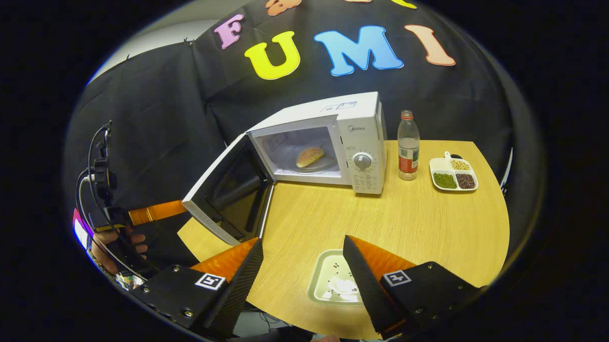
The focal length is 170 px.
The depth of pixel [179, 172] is 928 mm.
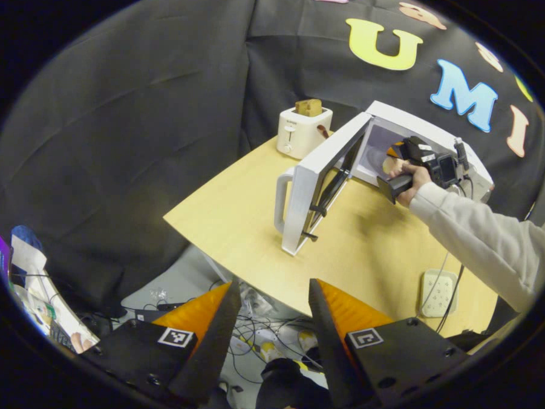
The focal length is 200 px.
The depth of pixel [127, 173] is 605 mm.
